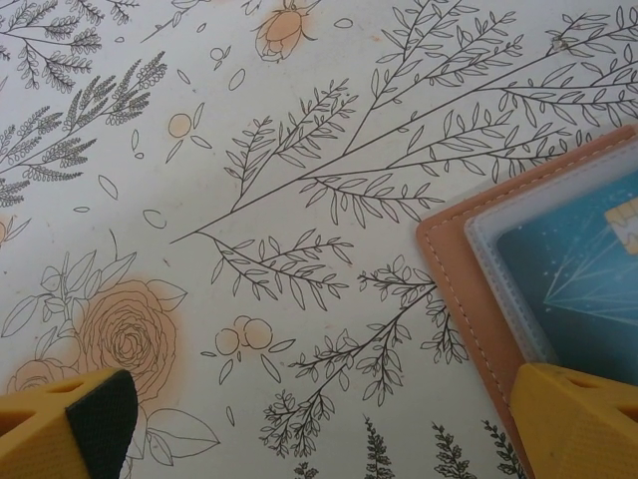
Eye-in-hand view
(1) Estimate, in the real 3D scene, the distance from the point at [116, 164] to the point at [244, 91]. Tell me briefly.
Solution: The point at [116, 164] and the point at [244, 91] are 5.5cm apart.
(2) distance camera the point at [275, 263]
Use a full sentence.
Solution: The range from the camera to the point at [275, 263] is 12.1cm.
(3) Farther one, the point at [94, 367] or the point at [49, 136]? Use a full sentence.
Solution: In this photo, of the point at [94, 367] and the point at [49, 136], the more distant one is the point at [49, 136].
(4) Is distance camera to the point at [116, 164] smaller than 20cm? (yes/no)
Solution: yes
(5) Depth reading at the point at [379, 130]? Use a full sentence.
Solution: From where the picture was taken, the point at [379, 130] is about 11.8cm away.
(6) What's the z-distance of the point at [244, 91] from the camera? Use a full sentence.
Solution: From the viewpoint of this photo, the point at [244, 91] is 13.3cm away.
